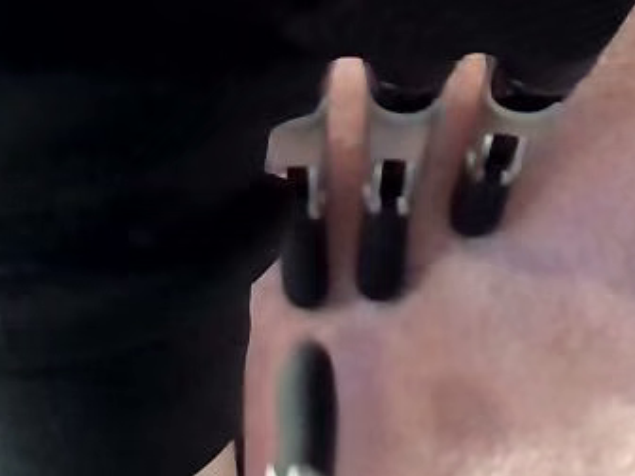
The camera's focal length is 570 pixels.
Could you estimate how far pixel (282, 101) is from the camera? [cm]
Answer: Roughly 6.3 cm.
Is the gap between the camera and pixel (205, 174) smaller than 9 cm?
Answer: Yes.
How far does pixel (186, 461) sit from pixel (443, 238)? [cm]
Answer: Roughly 11.5 cm.
